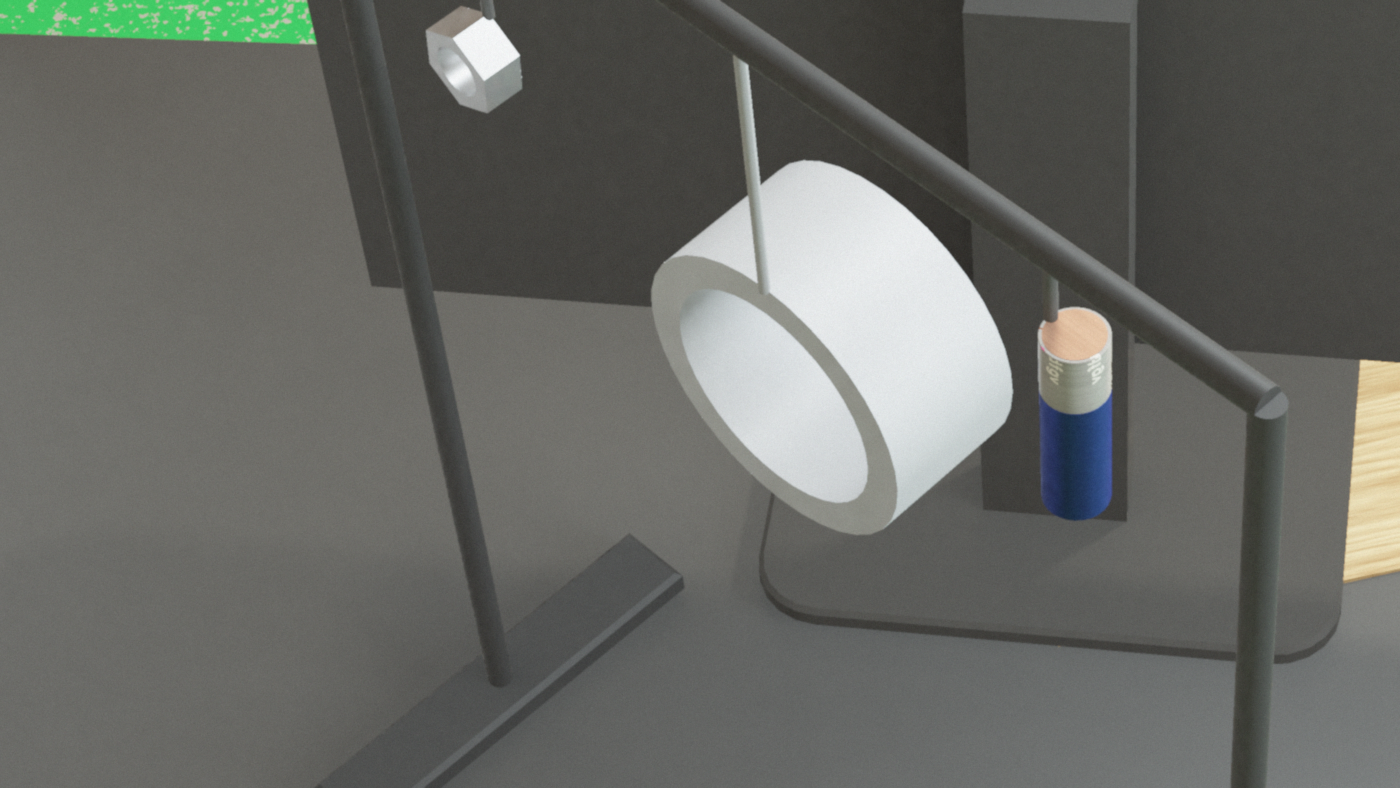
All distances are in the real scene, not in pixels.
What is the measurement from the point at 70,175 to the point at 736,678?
39.5 centimetres

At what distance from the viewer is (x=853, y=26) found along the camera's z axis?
1324 mm

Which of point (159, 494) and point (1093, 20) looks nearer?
point (1093, 20)

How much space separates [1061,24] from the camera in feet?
4.16

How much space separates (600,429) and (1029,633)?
7.91 inches

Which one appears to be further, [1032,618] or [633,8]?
[1032,618]

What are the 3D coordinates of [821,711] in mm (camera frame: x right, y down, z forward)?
(45, 118, 1443)

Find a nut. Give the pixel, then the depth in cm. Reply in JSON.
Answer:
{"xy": [474, 59], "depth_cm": 110.3}

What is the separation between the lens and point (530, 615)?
4.813 ft

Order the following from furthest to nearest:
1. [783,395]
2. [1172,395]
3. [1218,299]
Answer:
[1172,395], [1218,299], [783,395]

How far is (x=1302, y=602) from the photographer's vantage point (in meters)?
1.44

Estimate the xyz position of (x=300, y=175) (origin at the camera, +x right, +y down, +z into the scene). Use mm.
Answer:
(-169, -92, 1636)

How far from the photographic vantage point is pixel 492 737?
1.44 m

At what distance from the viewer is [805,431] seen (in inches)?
45.53

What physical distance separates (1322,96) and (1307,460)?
21.3 cm

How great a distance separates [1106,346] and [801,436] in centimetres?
21.1

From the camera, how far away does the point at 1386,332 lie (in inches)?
55.20

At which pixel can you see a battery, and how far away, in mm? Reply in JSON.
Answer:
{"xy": [1075, 413], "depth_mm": 970}

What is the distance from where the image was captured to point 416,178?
1.43 m
